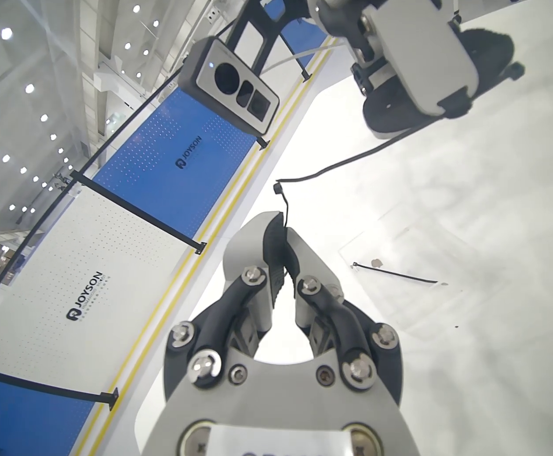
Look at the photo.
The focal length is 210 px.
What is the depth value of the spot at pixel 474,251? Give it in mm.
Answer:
It's roughly 191 mm from the lens.
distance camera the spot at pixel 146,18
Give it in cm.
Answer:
I'd estimate 373.8 cm.
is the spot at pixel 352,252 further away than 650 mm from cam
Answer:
No.
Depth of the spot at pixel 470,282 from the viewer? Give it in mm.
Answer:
Its depth is about 181 mm.
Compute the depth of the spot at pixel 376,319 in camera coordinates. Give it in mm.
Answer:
217 mm.
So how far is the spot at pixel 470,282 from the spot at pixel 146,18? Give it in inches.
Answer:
Straight line: 238.9 in.
